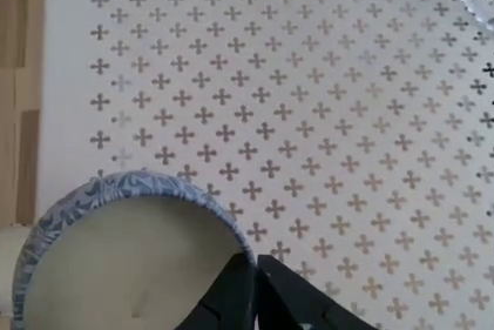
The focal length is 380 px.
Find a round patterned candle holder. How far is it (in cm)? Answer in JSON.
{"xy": [126, 250], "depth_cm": 11.3}
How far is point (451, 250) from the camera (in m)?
0.143
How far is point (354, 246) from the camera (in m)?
0.141
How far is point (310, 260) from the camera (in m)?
0.139
